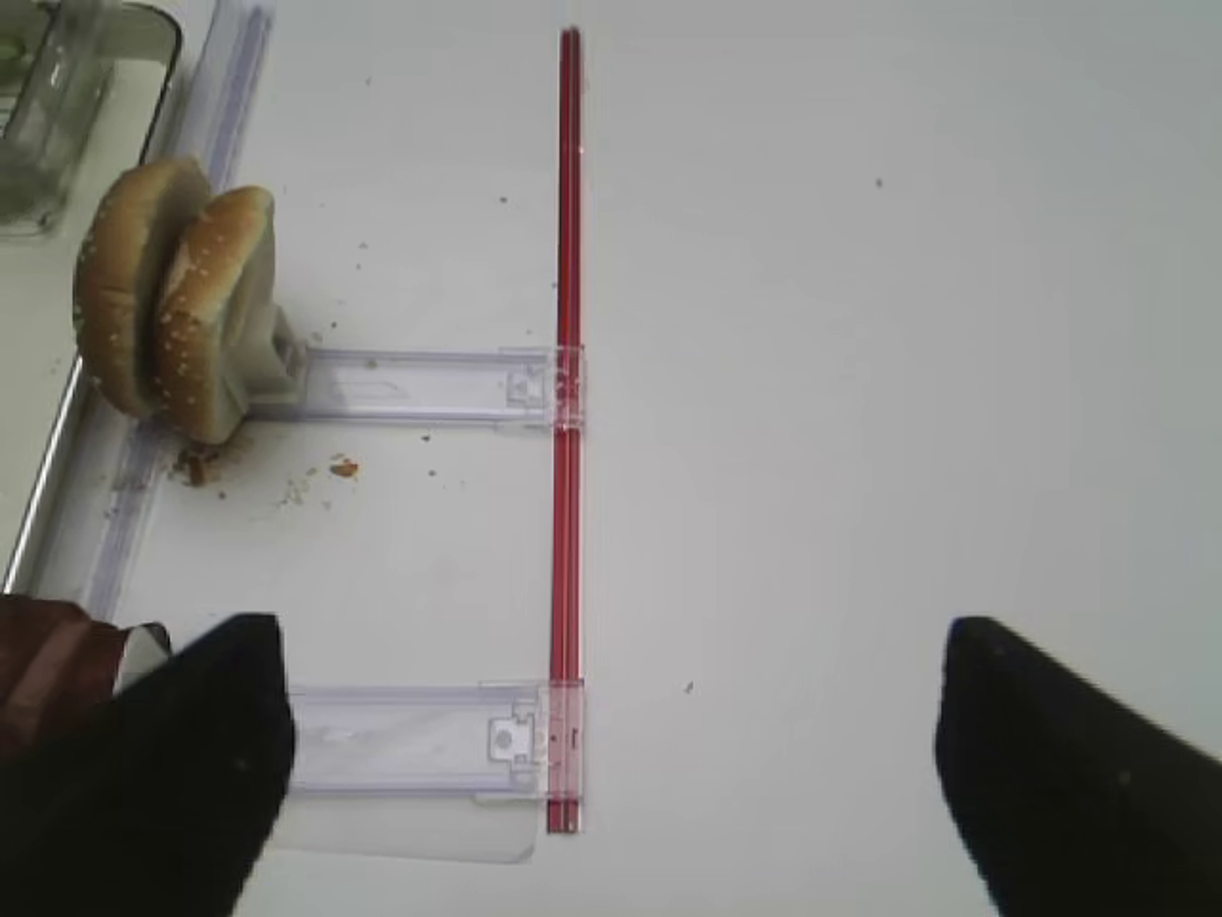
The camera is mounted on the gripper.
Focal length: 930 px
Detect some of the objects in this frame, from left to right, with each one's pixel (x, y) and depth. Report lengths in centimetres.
1. metal tray: [42, 402], 37.1 cm
2. clear plastic container: [54, 62], 39.8 cm
3. dark red object: [58, 663], 26.2 cm
4. sesame seed bun: [125, 255], 29.3 cm
5. sesame seed bun: [218, 281], 30.1 cm
6. clear plastic rail: [524, 740], 31.8 cm
7. clear plastic rail: [535, 386], 38.9 cm
8. red strip: [566, 644], 33.6 cm

